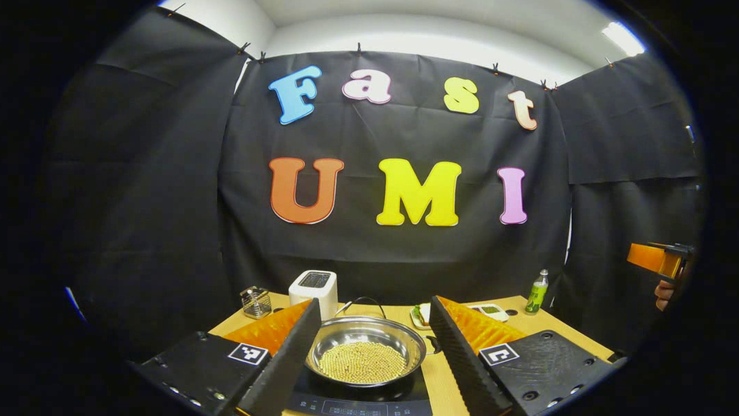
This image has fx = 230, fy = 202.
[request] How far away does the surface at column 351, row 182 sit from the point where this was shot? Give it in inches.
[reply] The estimated depth of the surface at column 351, row 182 from the camera is 32.0 in.
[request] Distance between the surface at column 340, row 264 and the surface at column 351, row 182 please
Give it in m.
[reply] From the surface at column 340, row 264 to the surface at column 351, row 182 it is 0.352 m.
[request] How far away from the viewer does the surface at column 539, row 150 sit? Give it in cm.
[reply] In this image, the depth of the surface at column 539, row 150 is roughly 76.8 cm.
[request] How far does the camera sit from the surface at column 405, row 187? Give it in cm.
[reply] The distance from the camera to the surface at column 405, row 187 is 81.3 cm.
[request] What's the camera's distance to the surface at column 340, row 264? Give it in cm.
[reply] From the viewpoint of this photo, the surface at column 340, row 264 is 80.3 cm away.
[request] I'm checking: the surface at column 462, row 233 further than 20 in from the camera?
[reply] Yes
